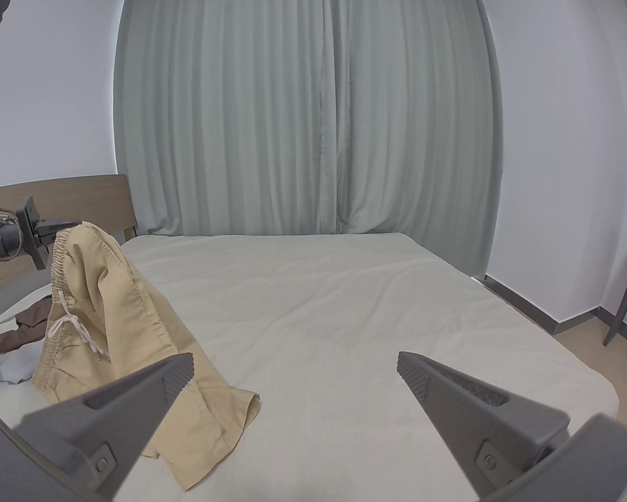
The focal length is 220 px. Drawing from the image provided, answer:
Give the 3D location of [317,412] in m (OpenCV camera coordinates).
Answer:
(0.011, 0.279, 0.332)

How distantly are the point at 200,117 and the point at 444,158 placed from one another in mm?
1645

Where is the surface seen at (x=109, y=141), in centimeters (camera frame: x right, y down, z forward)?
(-143.5, -77.5, 106.5)

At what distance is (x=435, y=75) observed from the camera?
3.739ft

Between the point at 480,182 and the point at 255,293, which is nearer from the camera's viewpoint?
the point at 255,293

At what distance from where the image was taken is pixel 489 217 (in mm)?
1449

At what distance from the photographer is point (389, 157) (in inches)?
51.97

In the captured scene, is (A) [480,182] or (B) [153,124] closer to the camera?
(B) [153,124]

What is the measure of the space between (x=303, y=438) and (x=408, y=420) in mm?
180

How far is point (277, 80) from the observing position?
1145 mm

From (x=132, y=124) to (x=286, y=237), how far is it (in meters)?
1.354

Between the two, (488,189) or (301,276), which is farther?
(488,189)

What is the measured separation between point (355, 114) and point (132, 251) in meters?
1.597

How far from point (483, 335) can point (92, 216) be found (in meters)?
1.881

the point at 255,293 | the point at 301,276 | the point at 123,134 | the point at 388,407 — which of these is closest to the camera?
the point at 388,407

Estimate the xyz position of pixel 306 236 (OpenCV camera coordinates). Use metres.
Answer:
(-0.043, -0.097, 1.439)

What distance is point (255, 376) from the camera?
0.401 meters

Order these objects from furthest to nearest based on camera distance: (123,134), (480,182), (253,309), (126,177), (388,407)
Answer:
(480,182) > (126,177) > (123,134) > (253,309) > (388,407)

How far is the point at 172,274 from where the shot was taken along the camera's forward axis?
32.25 inches

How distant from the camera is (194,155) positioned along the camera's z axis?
1.286 m

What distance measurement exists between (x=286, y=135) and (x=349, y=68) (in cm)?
60.1

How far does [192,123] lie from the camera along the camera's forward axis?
47.40 inches

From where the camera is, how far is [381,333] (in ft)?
1.750
